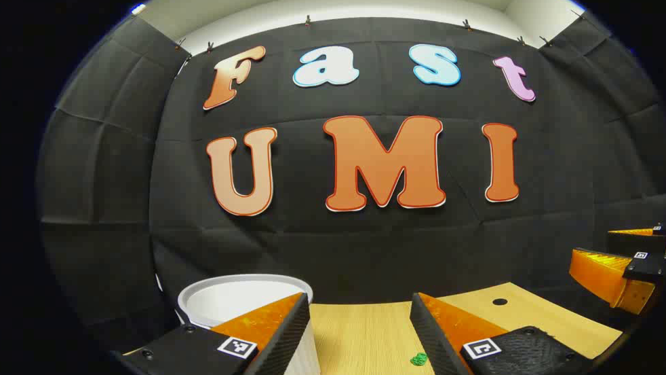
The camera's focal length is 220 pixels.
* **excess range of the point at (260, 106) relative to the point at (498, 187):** 104 mm
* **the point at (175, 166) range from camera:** 671 mm
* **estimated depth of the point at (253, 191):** 641 mm
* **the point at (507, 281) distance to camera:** 535 mm
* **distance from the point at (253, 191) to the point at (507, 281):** 966 mm
